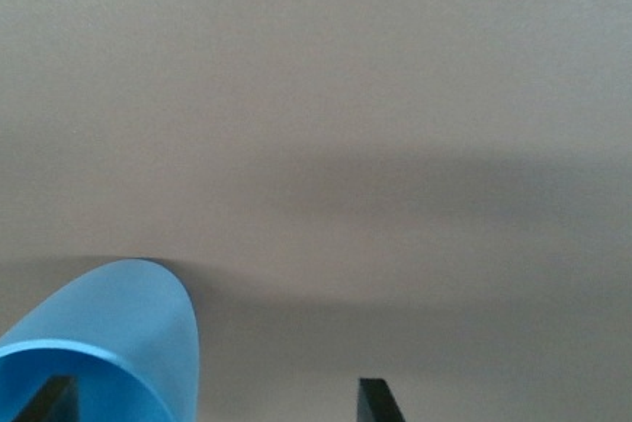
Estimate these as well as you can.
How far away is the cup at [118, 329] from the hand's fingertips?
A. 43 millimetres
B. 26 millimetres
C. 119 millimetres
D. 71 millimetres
A.
